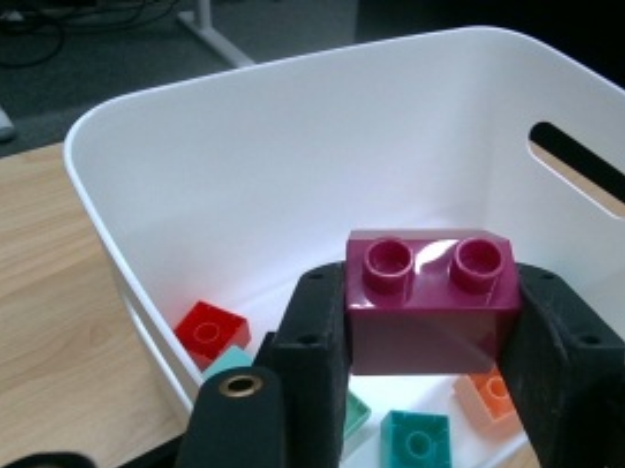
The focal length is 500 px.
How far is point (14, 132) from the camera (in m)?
1.278
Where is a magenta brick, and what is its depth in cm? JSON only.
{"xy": [432, 303], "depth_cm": 9.2}
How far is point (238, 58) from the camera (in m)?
1.709
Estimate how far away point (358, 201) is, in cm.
32.4
